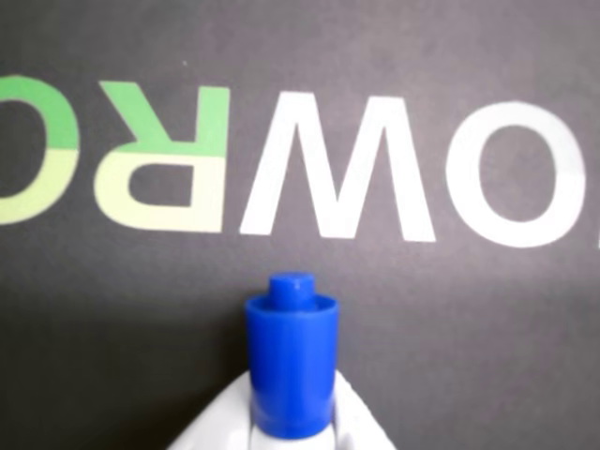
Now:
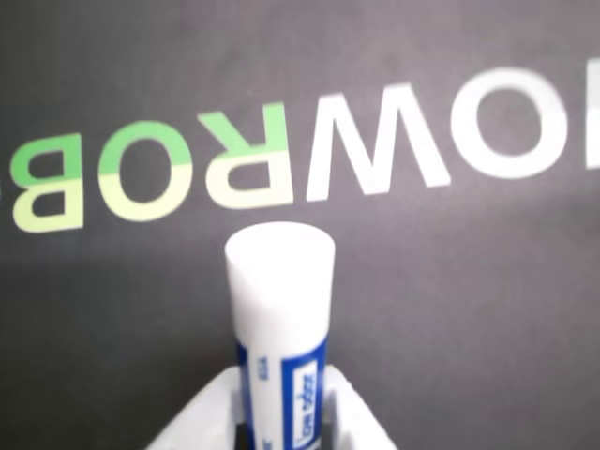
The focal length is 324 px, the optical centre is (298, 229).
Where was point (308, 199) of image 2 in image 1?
[243, 231]
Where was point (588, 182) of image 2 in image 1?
[596, 271]
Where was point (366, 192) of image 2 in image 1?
[323, 234]
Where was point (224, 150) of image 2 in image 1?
[131, 140]
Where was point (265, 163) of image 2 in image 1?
[189, 169]
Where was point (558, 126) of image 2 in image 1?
[574, 190]
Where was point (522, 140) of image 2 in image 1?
[530, 199]
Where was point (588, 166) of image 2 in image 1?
[598, 249]
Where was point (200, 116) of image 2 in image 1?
[103, 84]
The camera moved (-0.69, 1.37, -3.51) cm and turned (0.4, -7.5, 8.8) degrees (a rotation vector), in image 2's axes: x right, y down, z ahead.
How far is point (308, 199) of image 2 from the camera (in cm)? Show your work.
Match in image 1: (243, 231)
Lens distortion: small
Without the rotation = (243, 231) rotated by (-0.4, 7.5, -8.8) degrees = (287, 238)
Disparity in y = 238 - 199 = 39 px
Pixels from centre = 238 - 229 = 9 px
Depth = (focal length · move down - pixels from centre · move ahead) / disparity = (324 · 1.37 - 9 · (-3.51)) / 39 = (443.88 - (-31.59)) / 39 = 475.47 / 39 = 12.2 cm
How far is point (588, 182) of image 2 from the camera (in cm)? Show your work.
Match in image 1: (596, 271)
Lens distortion: small
Without the rotation = (596, 271) rotated by (-0.4, 7.5, -8.8) degrees = (689, 223)
Disparity in x = 689 - 588 = 101 px
Pixels from centre = 689 - 298 = 391 px
Depth = (focal length · move right - pixels from centre · move ahead) / disparity = (324 · (-0.69) - 391 · (-3.51)) / 101 = (-223.56 - (-1372.41)) / 101 = 1148.85 / 101 = 11.4 cm
